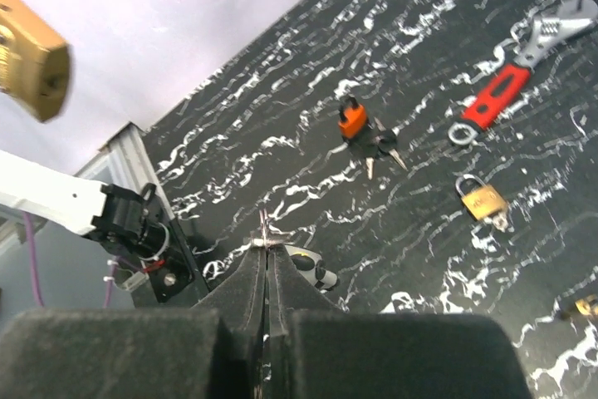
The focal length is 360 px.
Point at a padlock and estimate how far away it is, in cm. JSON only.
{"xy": [482, 201], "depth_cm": 41.3}
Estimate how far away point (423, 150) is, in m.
0.482
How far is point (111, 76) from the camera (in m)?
0.693
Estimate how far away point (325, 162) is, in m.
0.538
